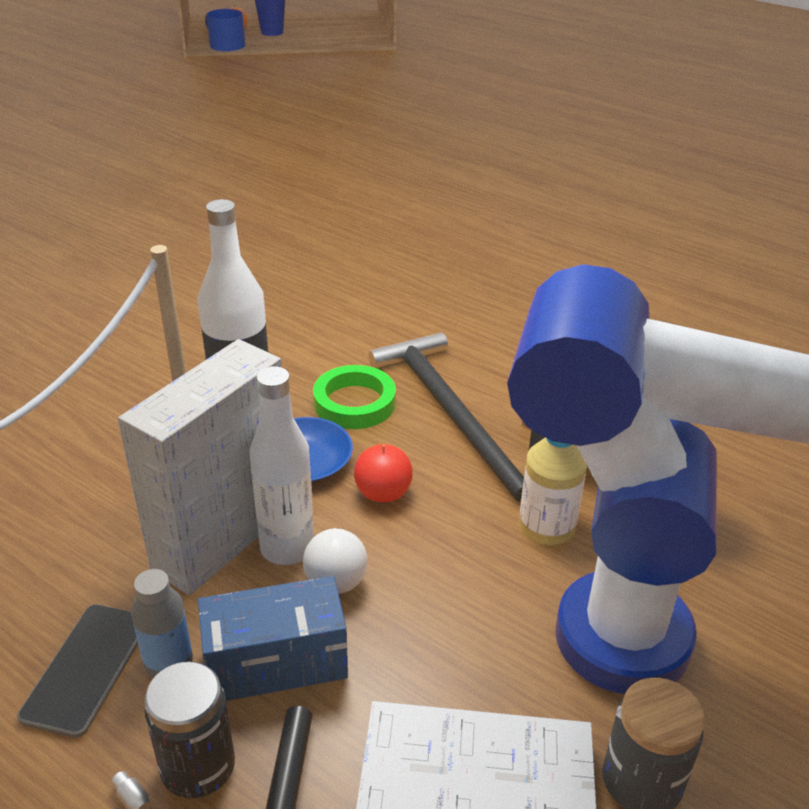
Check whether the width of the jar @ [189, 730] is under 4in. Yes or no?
Yes.
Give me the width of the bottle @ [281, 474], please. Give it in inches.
Around 2.3in.
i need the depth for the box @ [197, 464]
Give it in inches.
Around 36.4in.
